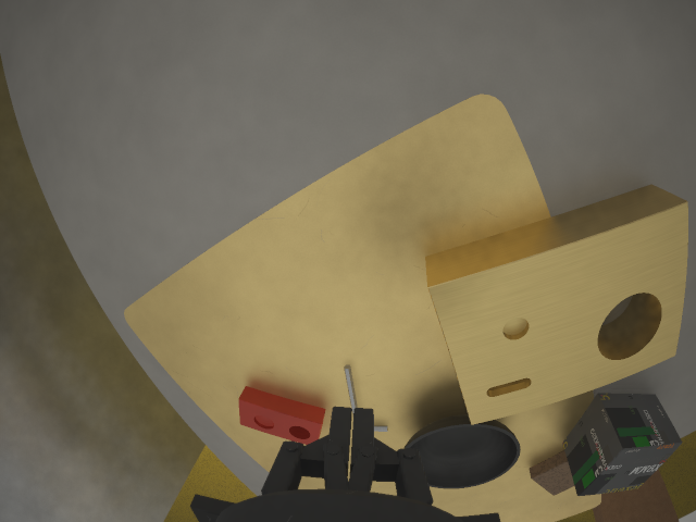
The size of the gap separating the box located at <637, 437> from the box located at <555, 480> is 1.1 cm.
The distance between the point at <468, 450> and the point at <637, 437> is 14.5 cm.
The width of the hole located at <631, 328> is 4.7 cm.
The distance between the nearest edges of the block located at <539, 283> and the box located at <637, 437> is 5.2 cm.
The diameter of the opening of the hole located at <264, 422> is 1.8 cm.
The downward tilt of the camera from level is 63°.
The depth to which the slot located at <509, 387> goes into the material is 0.6 cm.
